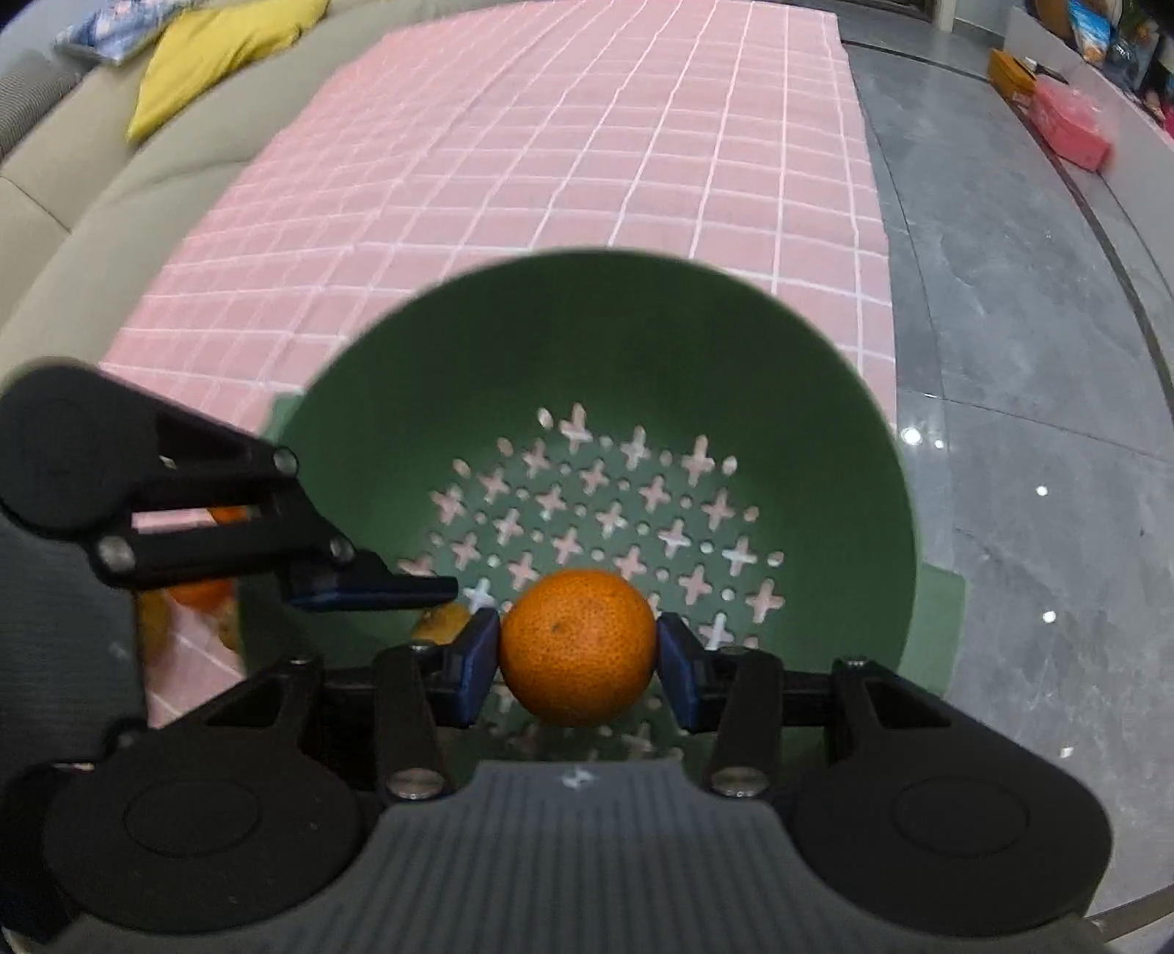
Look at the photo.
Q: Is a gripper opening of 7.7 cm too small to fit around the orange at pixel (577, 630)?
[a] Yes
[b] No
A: b
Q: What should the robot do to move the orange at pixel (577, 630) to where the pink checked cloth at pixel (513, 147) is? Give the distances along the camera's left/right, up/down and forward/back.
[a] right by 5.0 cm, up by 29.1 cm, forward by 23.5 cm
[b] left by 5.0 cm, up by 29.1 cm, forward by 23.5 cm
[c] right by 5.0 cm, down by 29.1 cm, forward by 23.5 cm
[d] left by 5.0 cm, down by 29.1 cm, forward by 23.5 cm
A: b
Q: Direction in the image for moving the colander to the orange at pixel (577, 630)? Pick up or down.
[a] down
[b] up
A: a
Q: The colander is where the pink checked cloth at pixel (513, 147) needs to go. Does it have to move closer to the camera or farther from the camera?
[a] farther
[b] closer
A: b
